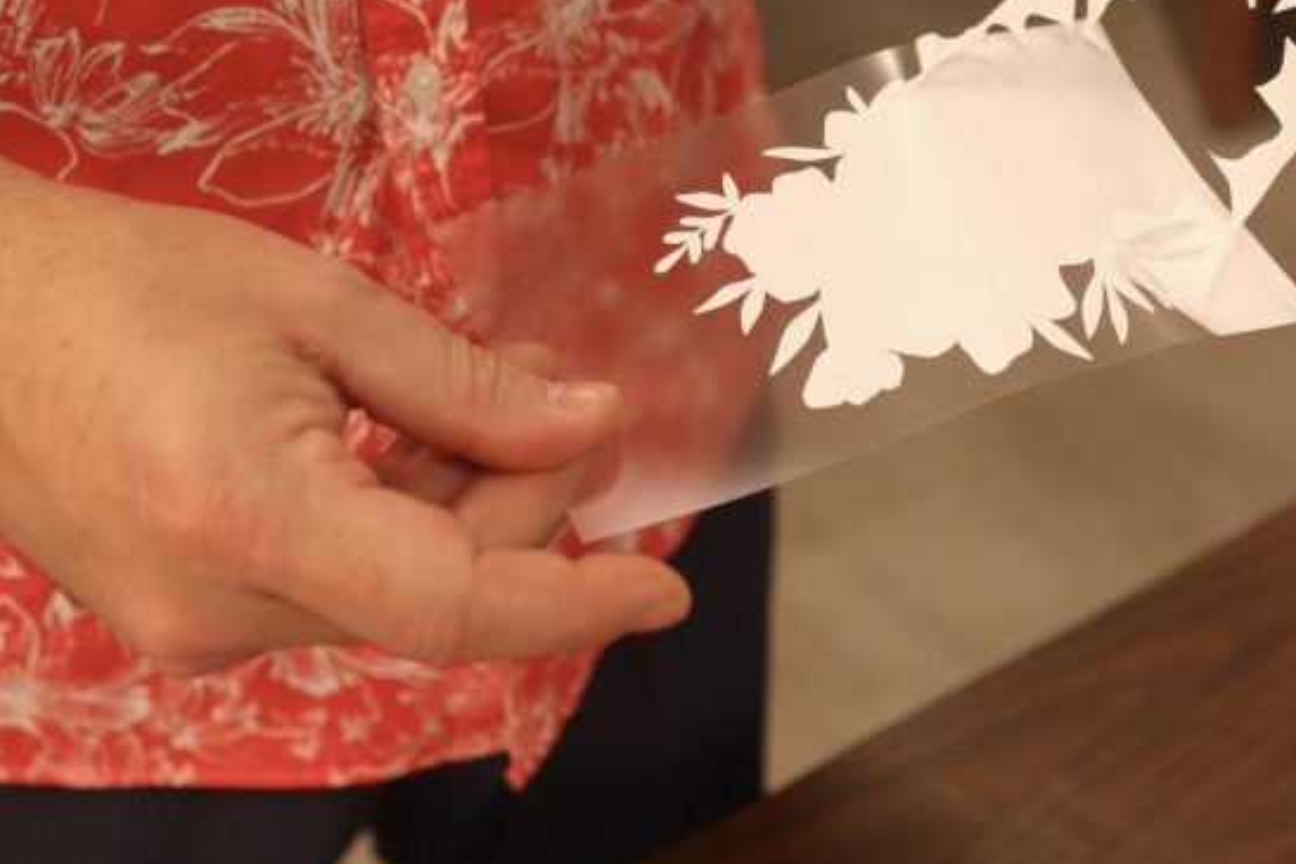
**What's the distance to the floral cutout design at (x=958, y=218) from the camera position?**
Approx. 0.667 metres.

